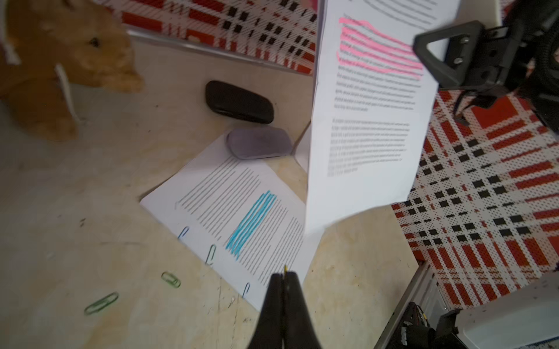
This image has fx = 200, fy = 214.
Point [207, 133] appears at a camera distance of 0.378 meters.
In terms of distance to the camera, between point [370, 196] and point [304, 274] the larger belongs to point [304, 274].
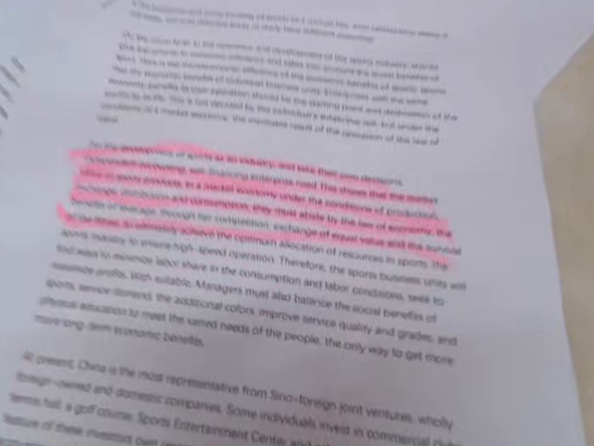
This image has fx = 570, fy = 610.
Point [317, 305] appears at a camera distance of 0.206 meters.
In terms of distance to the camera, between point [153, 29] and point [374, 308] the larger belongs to point [153, 29].
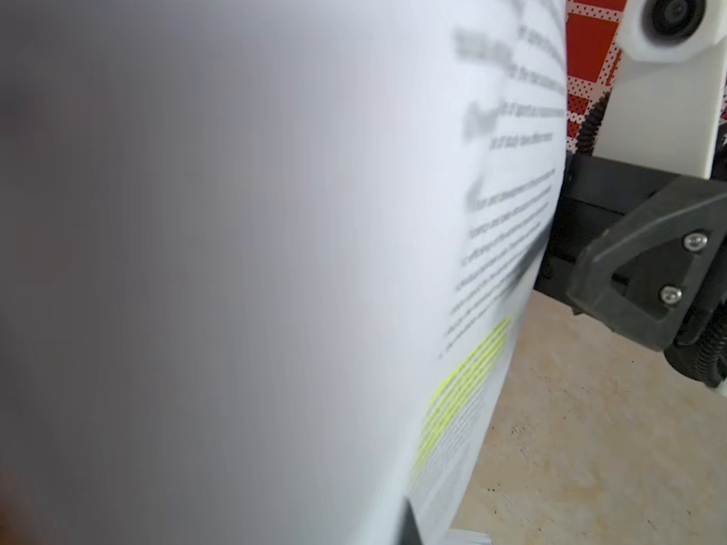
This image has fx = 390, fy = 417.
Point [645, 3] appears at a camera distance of 0.153 meters.
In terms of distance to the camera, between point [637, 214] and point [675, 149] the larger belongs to point [675, 149].
